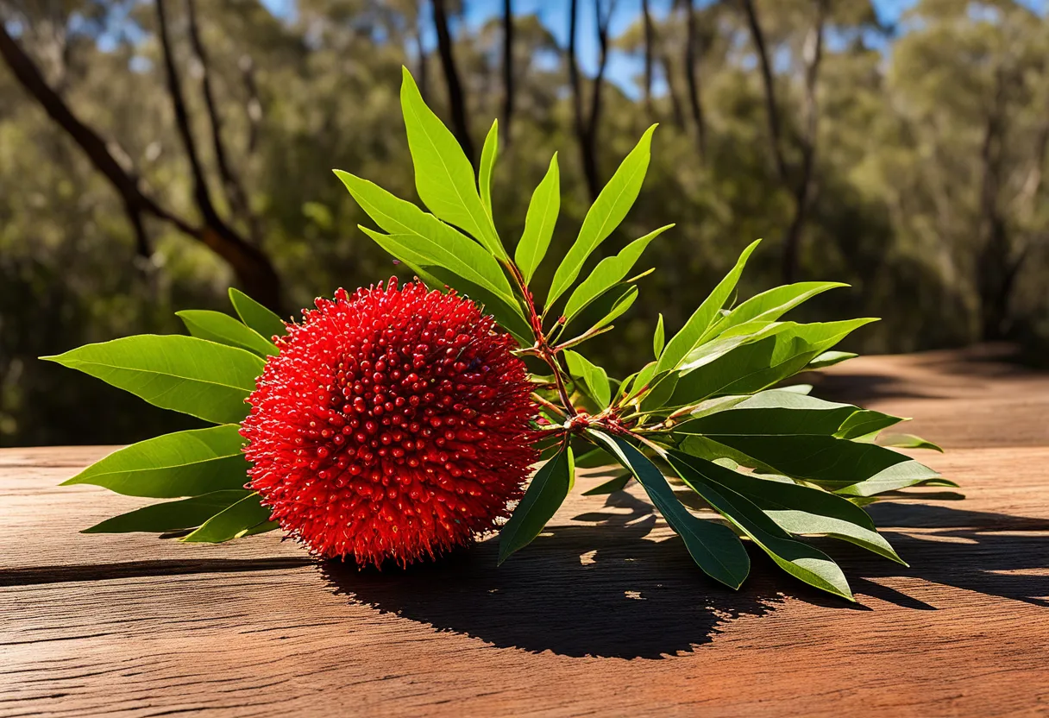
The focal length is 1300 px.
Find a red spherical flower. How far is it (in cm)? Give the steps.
Location: (390, 425)
Opposite edges: (258, 491), (518, 359)
Apparent size = sqrt((518 - 258)**2 + (491 - 359)**2) = 292 px
Real size ~ 9.3 cm
Depth = focal length * real size / apparent size = 1300 * 9.3 / 292 = 41.4 cm
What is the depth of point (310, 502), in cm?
41.0
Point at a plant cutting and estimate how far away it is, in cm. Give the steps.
Location: (500, 398)
Opposite edges: (53, 360), (922, 442)
Apparent size = sqrt((922 - 53)**2 + (442 - 360)**2) = 873 px
Real size ~ 29.5 cm
Depth = focal length * real size / apparent size = 1300 * 29.5 / 873 = 43.9 cm
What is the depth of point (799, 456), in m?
0.44
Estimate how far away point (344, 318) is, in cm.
42.3
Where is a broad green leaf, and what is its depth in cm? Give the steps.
Location: (800, 507)
Opposite edges: (673, 452), (906, 563)
Apparent size = sqrt((906 - 673)**2 + (563 - 452)**2) = 258 px
Real size ~ 8.7 cm
Depth = focal length * real size / apparent size = 1300 * 8.7 / 258 = 43.8 cm
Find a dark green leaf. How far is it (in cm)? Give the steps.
Location: (173, 374)
Opposite edges: (41, 357), (253, 388)
Apparent size = sqrt((253 - 41)**2 + (388 - 357)**2) = 214 px
Real size ~ 7.4 cm
Depth = focal length * real size / apparent size = 1300 * 7.4 / 214 = 45.0 cm
